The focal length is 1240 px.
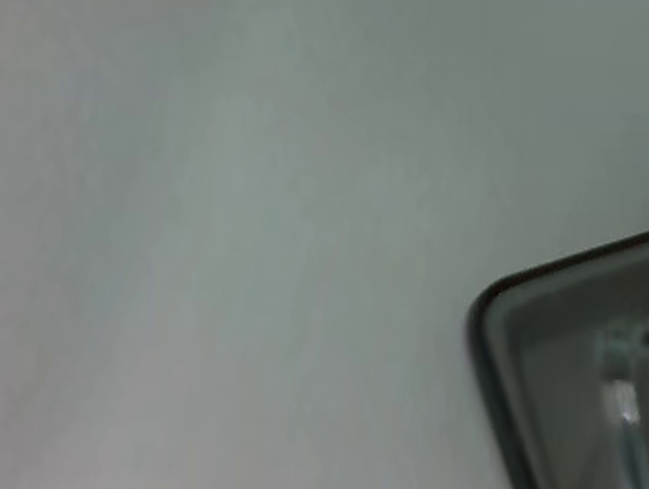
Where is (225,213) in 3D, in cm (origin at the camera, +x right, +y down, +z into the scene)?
(-2.0, -0.6, 25.0)

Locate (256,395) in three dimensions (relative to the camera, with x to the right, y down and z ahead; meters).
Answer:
(-0.013, 0.029, 0.245)

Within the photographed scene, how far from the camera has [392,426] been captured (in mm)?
246

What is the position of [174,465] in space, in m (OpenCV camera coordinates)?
(-0.028, 0.042, 0.241)

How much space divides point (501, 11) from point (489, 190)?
0.129 feet

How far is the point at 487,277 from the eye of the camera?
253mm

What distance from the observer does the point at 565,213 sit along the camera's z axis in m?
0.257

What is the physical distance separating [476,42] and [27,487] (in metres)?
0.125

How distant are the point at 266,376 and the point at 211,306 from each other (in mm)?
17

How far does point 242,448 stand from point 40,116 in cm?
7.6

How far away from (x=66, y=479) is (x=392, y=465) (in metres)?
0.061

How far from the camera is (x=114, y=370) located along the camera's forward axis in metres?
0.243

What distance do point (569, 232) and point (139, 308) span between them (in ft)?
0.291

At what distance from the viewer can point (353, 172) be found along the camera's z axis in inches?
10.01

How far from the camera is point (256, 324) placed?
0.247m

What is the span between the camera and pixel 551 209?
25.7cm

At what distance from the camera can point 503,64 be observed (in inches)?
10.28

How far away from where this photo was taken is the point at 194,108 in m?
0.253
